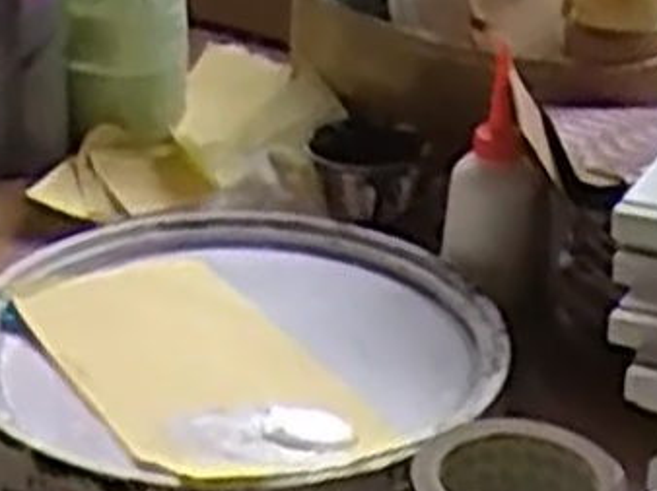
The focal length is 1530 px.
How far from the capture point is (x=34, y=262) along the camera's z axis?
2.860 feet

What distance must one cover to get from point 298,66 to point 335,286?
0.624ft

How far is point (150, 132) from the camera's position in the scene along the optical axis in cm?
100.7

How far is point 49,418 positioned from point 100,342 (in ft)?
0.233

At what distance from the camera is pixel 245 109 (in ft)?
3.449

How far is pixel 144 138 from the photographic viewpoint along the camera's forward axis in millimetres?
1011

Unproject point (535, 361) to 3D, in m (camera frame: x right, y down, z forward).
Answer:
(0.114, 0.065, 0.842)

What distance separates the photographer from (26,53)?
0.933 metres

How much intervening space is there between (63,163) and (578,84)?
328mm

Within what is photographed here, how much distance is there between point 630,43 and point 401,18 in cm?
14.1

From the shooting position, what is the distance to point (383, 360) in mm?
876

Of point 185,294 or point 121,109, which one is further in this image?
point 121,109

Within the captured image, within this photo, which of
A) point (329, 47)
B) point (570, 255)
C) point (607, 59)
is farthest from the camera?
point (329, 47)

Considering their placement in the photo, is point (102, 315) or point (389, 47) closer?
point (102, 315)

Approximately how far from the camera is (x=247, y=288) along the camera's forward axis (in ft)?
2.903

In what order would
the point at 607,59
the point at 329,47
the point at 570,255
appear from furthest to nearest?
the point at 329,47 → the point at 607,59 → the point at 570,255

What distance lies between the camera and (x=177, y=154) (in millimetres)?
1019

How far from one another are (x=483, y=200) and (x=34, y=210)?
0.899ft

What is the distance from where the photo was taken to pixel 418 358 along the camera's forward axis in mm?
869

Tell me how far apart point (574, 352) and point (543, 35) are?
22.2 cm

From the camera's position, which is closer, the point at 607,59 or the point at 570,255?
the point at 570,255

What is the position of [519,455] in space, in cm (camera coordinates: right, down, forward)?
(9.0, 9.9, 72.0)

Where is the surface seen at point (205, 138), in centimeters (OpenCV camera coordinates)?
(-8.4, -7.3, 105.7)
